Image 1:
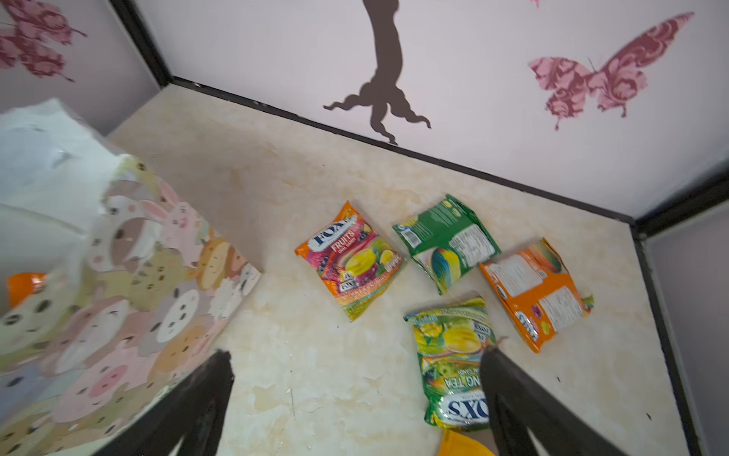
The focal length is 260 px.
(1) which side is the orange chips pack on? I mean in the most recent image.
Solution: right
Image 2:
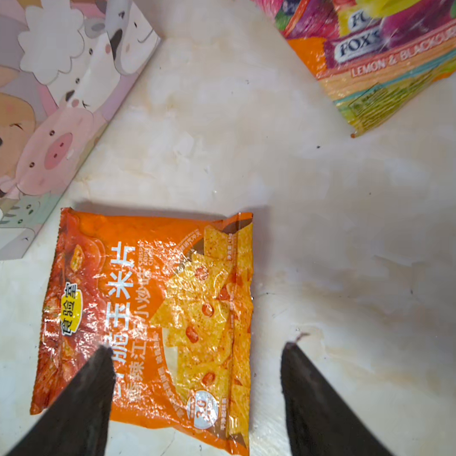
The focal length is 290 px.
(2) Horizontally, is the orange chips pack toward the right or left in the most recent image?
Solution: left
